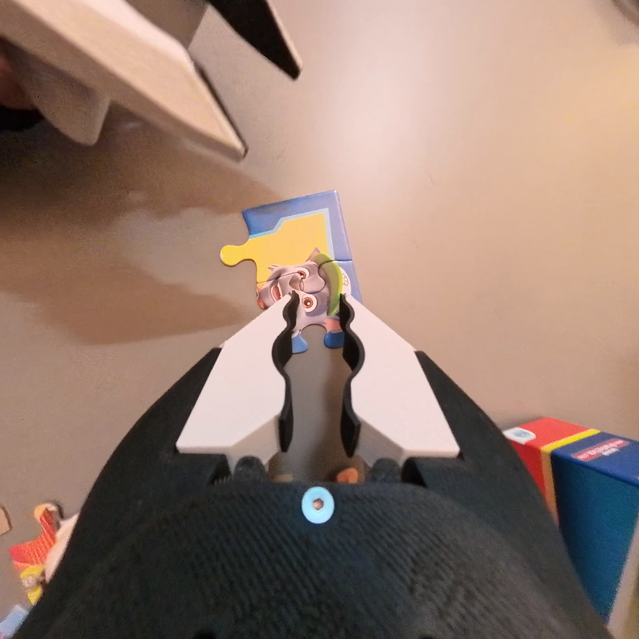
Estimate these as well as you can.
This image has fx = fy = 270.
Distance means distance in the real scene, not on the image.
- Quick check: how far is pixel (x=70, y=119) from pixel (x=23, y=590)?
- approx. 24.9 centimetres
- Which of these is closer to the viewer: pixel (x=70, y=119) or pixel (x=363, y=199)?
- pixel (x=70, y=119)
- Tell me the distance from the viewpoint to pixel (x=419, y=19).
- approx. 15.9 centimetres
- Estimate how far from the lens pixel (x=23, y=590) is.
- approx. 15.5 centimetres
- What's the depth of pixel (x=555, y=81) in this frame?
- approx. 15.8 centimetres
- What's the range from the camera to pixel (x=595, y=289)?
- approx. 15.6 centimetres
- From the camera, how far is pixel (x=276, y=150)?
- approx. 15.9 centimetres
